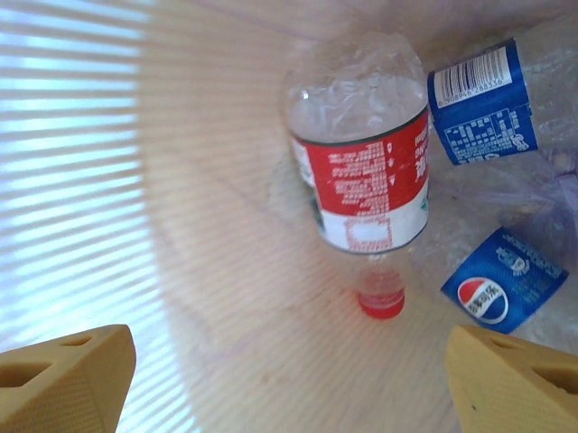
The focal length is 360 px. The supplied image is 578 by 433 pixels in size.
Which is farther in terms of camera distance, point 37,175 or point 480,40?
point 480,40

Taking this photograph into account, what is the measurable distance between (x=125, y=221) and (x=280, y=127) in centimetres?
8.5

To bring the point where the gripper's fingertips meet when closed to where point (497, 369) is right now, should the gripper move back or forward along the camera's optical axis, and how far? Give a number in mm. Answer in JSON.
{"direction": "back", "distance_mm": 21}

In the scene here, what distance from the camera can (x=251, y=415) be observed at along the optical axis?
7.05 inches

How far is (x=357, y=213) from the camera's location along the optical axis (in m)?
0.161

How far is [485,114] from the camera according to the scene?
0.568ft

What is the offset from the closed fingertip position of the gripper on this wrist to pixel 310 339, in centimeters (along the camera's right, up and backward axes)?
(1.4, -4.4, -12.7)

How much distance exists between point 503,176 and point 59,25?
23.6 cm

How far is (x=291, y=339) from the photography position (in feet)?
0.691

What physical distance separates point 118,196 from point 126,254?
0.022 m

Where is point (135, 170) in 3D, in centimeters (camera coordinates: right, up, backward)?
(-5.4, 1.6, -12.5)

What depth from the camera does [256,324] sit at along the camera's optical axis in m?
0.191

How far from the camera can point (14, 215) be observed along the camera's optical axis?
0.330 ft

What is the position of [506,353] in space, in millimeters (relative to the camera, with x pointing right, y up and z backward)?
(46, -29, -74)

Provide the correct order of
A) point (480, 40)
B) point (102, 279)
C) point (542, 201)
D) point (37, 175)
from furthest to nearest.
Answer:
point (542, 201) → point (480, 40) → point (102, 279) → point (37, 175)

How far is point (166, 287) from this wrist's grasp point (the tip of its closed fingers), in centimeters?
7.3

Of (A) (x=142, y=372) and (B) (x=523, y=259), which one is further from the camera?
(B) (x=523, y=259)

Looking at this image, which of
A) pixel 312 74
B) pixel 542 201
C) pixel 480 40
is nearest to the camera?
pixel 312 74

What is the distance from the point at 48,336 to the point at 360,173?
0.414 ft

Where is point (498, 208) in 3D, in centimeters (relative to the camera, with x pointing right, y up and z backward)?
(13.6, 0.4, -22.8)

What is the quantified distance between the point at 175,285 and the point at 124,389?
2.41 inches

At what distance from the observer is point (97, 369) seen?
0.258 ft

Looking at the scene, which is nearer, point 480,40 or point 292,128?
point 292,128

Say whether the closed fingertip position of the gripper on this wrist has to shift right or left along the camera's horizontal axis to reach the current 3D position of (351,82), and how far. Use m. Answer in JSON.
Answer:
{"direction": "right", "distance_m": 0.025}

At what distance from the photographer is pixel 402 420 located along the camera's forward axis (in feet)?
0.620

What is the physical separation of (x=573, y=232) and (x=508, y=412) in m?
0.187

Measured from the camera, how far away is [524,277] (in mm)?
189
